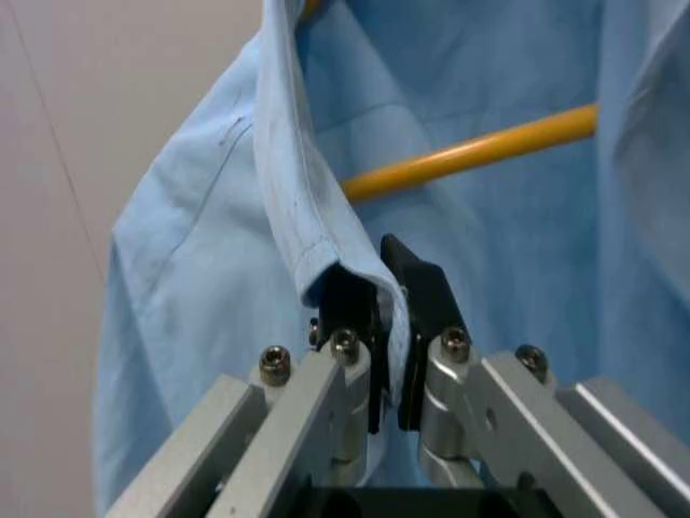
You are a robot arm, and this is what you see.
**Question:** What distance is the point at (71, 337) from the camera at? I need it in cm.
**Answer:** 49

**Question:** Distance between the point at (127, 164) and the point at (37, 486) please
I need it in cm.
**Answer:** 35

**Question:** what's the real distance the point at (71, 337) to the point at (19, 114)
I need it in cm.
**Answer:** 23

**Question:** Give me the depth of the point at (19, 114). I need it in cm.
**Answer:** 46

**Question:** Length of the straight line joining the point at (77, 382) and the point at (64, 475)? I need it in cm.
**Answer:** 9

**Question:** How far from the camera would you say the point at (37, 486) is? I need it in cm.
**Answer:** 46

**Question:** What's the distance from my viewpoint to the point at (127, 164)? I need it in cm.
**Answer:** 52

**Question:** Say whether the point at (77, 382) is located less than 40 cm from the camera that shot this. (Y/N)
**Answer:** N

